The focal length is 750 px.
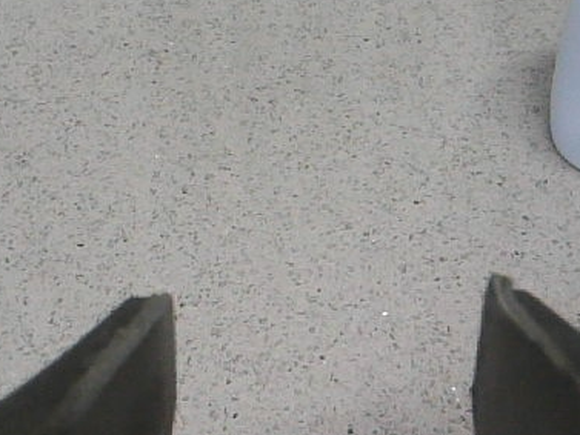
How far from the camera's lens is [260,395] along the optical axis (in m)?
0.33

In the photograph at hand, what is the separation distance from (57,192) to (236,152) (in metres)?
0.09

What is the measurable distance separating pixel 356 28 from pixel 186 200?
0.15 m

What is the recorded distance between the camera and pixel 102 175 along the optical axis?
0.39 metres

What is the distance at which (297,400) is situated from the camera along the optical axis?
12.71 inches

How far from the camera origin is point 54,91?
1.395 feet

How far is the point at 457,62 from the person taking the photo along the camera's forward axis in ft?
1.40

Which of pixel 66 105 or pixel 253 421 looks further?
pixel 66 105

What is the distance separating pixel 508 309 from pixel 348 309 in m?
0.24

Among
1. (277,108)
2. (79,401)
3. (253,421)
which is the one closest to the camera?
(79,401)

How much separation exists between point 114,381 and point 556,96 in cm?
31.8

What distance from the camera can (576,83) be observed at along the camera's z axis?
0.34 meters

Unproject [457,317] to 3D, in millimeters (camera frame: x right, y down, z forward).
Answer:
(75, 45, 340)

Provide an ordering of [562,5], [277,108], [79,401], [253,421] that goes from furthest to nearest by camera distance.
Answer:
[562,5] → [277,108] → [253,421] → [79,401]

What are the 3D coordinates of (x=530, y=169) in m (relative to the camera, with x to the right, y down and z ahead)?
(0.123, -0.024, 0.382)

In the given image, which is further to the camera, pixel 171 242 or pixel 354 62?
pixel 354 62

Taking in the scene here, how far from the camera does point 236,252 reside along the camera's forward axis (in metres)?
0.36

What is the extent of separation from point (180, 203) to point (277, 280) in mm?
66

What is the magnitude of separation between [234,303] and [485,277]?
11.6 cm

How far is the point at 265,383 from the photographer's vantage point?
1.075 feet

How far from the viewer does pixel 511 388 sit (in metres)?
0.10

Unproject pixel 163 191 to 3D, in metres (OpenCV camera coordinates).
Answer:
(-0.064, -0.013, 0.385)
